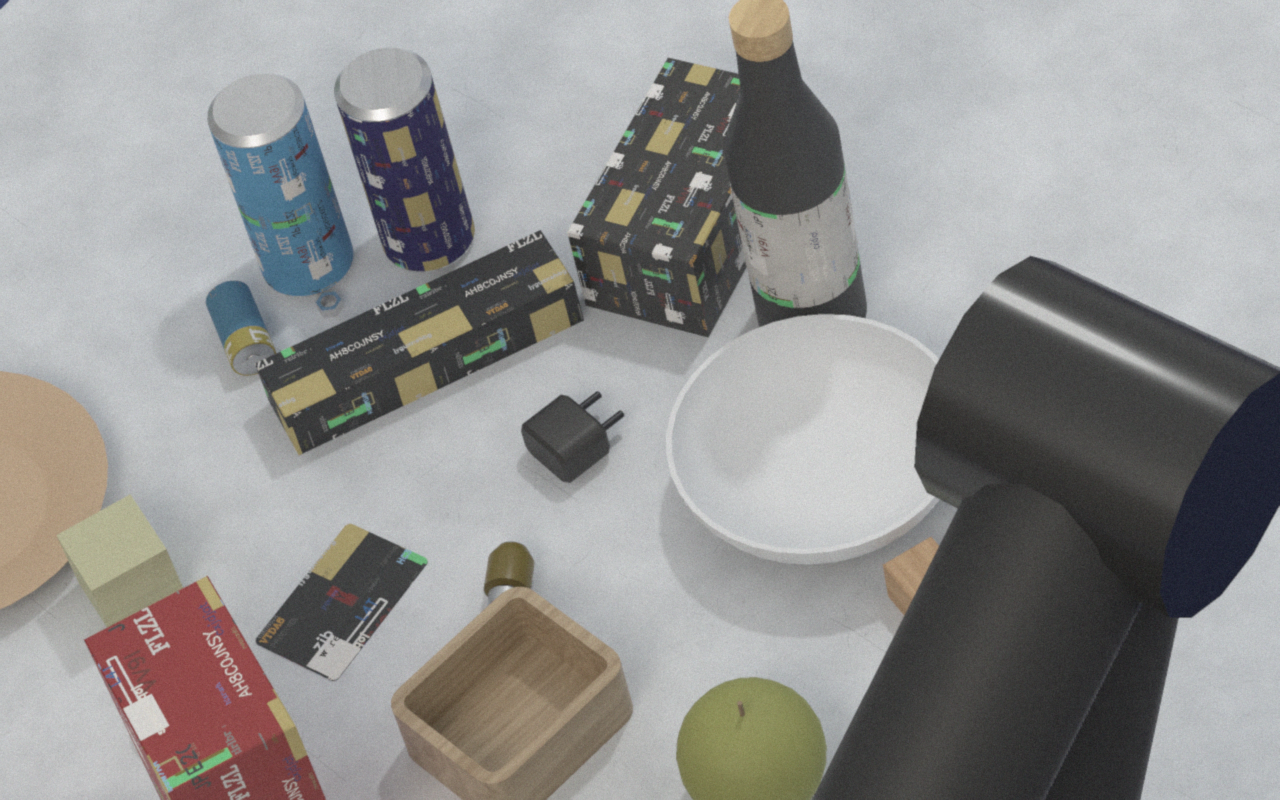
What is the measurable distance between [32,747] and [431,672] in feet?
0.72

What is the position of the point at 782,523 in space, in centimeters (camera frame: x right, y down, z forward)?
(7.4, 6.4, 187.8)

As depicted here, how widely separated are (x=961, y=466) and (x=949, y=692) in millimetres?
85

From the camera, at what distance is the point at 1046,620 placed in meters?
1.32

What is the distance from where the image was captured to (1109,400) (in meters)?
1.31

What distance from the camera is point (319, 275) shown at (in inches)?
79.24

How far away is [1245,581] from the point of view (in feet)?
5.96

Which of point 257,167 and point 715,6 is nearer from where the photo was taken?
point 257,167

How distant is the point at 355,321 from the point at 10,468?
0.675 ft

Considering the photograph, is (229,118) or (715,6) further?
(715,6)

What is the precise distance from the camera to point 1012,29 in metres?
2.07

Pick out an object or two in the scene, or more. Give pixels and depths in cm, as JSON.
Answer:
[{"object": "plug", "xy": [508, 569], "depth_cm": 186.1}, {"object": "battery", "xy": [239, 326], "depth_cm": 198.8}]

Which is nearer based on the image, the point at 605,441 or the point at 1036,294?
the point at 1036,294

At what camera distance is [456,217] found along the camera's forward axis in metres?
2.00

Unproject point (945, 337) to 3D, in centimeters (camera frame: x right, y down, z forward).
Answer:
(16.3, -3.3, 194.2)

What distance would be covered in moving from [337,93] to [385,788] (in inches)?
14.91

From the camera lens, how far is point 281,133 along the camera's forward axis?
1927mm

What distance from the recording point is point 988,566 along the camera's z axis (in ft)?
4.37
